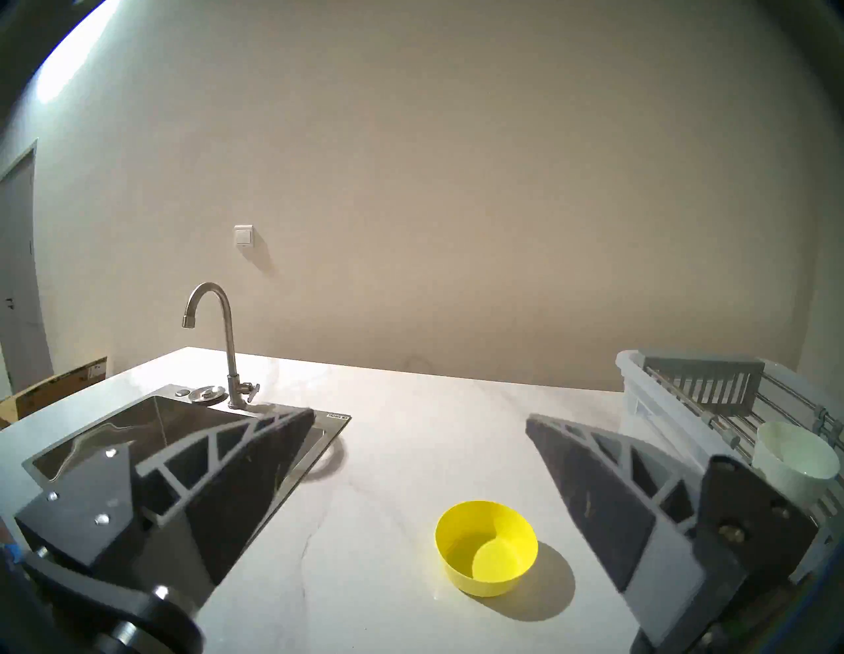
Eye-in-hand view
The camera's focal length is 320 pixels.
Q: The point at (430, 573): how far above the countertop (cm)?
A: 0.0 cm.
